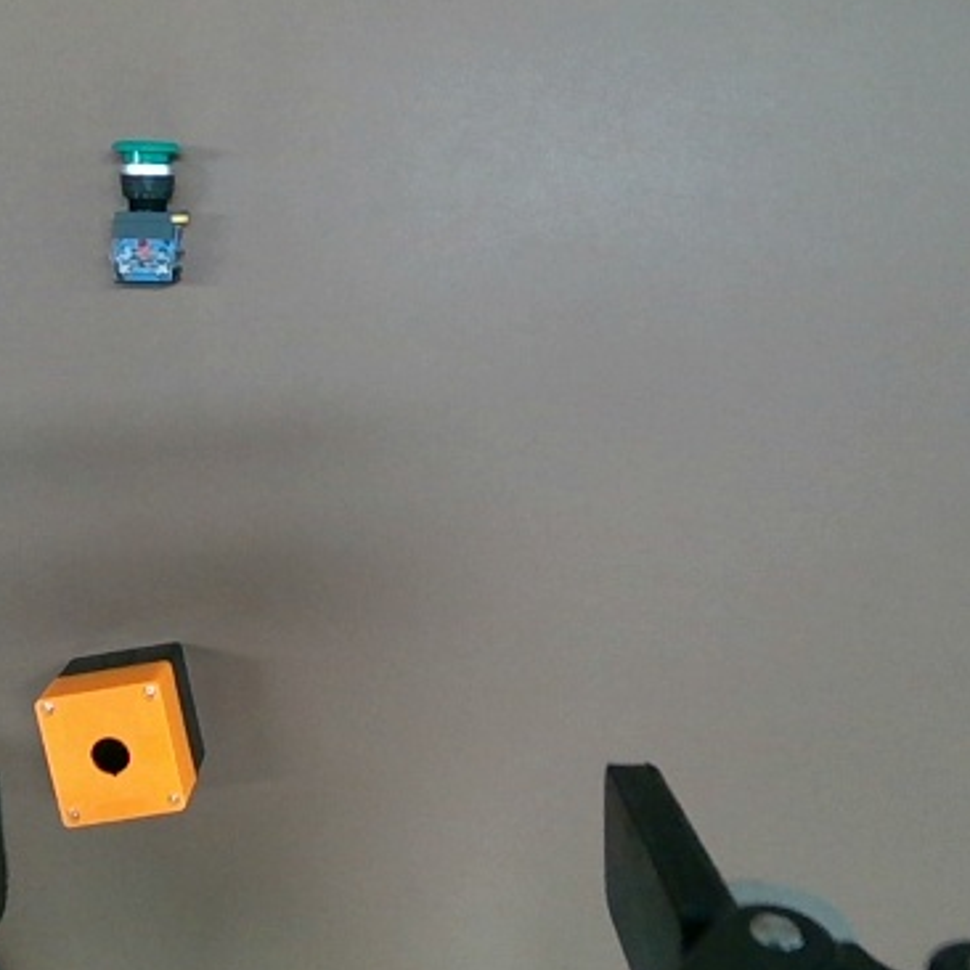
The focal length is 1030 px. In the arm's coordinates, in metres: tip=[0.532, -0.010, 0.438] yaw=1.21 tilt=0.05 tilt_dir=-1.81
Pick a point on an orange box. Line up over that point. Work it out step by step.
Orange box: pixel (115, 719)
Where the gripper would land: (386, 420)
Error right in the image: about -0.151 m
Error up in the image: about -0.160 m
Image right, in the arm's axes = (cos(yaw), sin(yaw)) = (cos(1.21), sin(1.21)) = (0.353, 0.936)
Image up, in the arm's axes = (-sin(yaw), cos(yaw)) = (-0.936, 0.353)
Move = error right * image right + error up * image up = -0.151 * (0.353, 0.936) + (-0.160) * (-0.936, 0.353) = (0.096, -0.198) m
New position = tip + move = (0.532, -0.010) + (0.096, -0.198) = (0.628, -0.208) m
Length of the move = sqrt(0.096^2 + (-0.198)^2) = 0.220 m
Lined up already (within 0.02 m)? 0.220 >= 0.02, so no
